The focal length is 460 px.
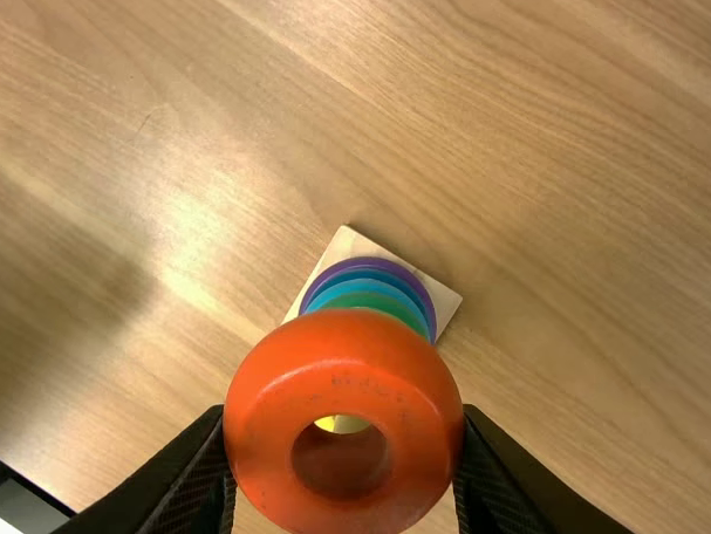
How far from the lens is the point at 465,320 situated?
28.8cm

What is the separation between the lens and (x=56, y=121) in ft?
0.92

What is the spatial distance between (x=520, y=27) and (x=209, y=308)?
0.839ft

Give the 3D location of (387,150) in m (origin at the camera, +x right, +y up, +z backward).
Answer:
(0.019, 0.071, -0.277)

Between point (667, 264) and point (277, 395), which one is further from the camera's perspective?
point (667, 264)

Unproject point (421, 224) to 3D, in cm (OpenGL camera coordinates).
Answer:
(4.0, 2.6, -28.2)

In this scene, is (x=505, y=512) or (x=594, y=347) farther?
(x=594, y=347)

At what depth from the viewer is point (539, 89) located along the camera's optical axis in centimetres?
27.0

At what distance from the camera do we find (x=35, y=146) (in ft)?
0.93

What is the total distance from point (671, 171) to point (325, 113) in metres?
0.21

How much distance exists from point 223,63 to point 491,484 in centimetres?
27.7

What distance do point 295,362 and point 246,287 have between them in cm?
21.7

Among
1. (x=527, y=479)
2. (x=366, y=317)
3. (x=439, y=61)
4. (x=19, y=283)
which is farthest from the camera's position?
(x=19, y=283)

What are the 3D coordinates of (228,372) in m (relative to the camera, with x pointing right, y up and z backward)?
(-0.083, -0.070, -0.296)

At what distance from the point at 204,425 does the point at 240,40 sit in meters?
0.26

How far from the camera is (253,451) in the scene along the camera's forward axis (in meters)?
0.08

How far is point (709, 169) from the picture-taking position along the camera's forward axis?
27.3cm

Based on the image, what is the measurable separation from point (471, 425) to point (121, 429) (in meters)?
0.30

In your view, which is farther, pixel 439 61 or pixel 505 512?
pixel 439 61

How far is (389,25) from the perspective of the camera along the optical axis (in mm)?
268

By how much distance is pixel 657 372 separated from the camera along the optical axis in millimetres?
288

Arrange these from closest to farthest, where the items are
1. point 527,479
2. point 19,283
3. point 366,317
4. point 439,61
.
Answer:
point 527,479 < point 366,317 < point 439,61 < point 19,283

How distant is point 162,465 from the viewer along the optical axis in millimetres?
66
